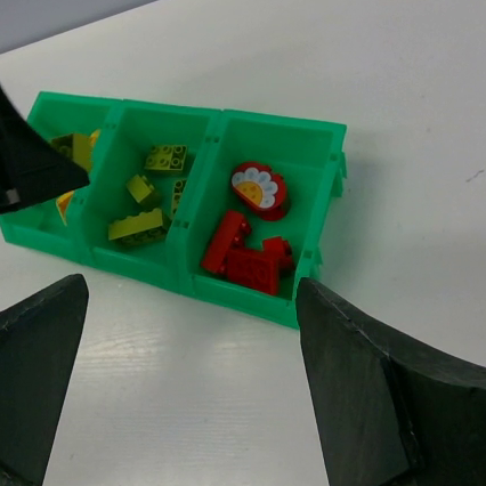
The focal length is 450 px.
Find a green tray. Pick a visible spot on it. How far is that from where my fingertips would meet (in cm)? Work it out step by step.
Where the fingertips would meet: pixel (190, 287), depth ≈ 14.9 cm
Green tray: pixel (301, 148), depth ≈ 42.7 cm
Ahead = object depth - fingertip depth = 42.7 - 14.9 = 27.8 cm
Right of the fingertips ≈ 9.6 cm
Down from the fingertips ≈ -9.7 cm
Total distance = √(ahead² + right² + down²) = √(27.8² + 9.6² + (-9.7)²) = 31.0 cm
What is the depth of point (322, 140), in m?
0.404
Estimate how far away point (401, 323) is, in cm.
39.3
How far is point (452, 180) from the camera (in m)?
0.420
